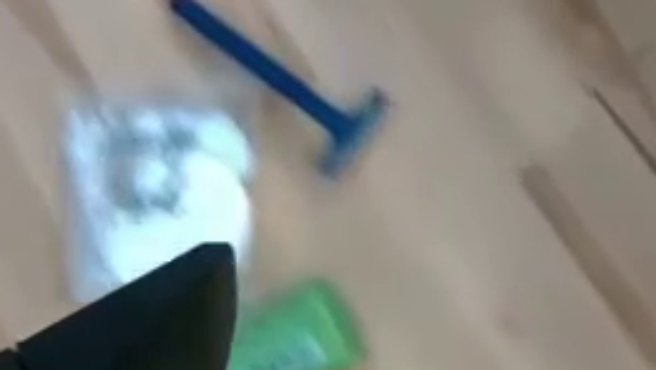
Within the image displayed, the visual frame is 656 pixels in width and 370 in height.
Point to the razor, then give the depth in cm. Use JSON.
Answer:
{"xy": [277, 79], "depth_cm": 34.1}

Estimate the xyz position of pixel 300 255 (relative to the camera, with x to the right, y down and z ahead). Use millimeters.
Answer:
(-10, 28, 340)

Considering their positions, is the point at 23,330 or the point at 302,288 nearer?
the point at 302,288

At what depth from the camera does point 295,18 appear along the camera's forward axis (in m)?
0.356

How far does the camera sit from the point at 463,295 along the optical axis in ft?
1.036

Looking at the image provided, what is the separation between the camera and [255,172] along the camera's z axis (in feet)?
1.151

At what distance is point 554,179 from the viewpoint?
31.1cm

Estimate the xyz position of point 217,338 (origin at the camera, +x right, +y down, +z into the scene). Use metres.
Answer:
(-0.013, 0.018, 0.101)

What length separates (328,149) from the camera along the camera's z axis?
34.1 centimetres

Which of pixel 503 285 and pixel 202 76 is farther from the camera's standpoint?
pixel 202 76

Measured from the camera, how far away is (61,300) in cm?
37.1

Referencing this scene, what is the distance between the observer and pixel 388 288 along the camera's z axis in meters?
0.326

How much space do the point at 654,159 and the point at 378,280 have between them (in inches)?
4.62

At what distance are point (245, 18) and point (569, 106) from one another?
0.146 m

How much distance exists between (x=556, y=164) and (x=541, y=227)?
0.025 meters

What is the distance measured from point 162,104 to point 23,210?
80 millimetres

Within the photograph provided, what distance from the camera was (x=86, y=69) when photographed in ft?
1.265

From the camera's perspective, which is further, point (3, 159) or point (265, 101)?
point (3, 159)
